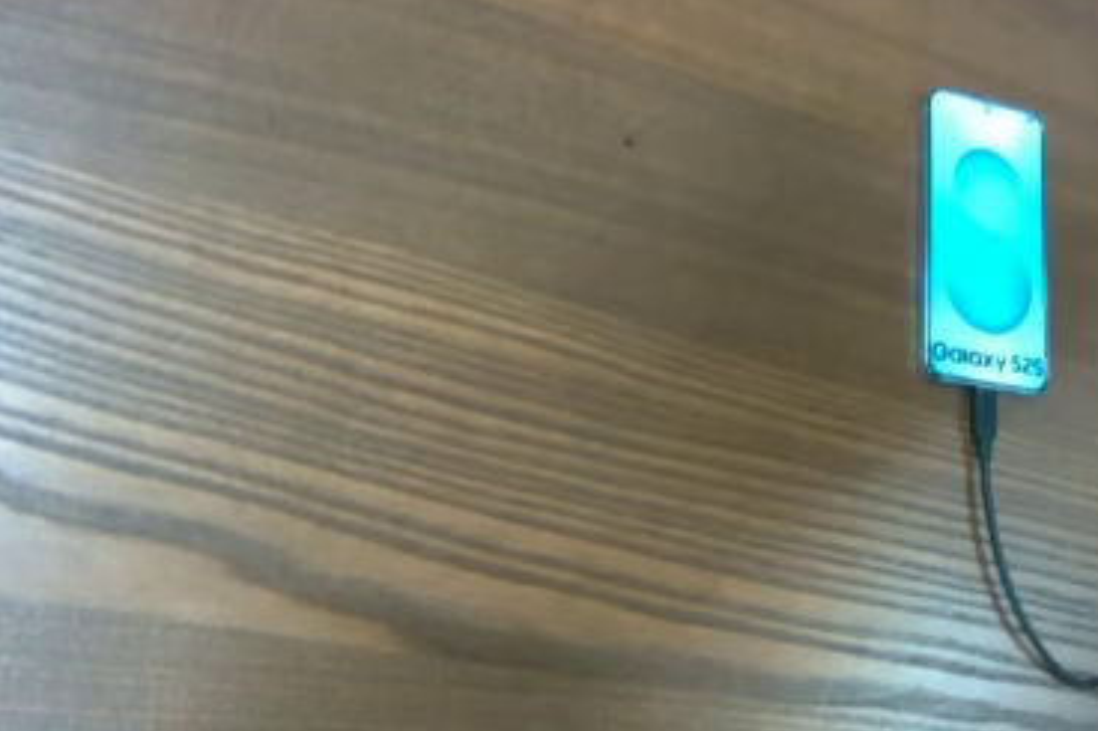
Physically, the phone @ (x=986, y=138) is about 0.144 meters in length.
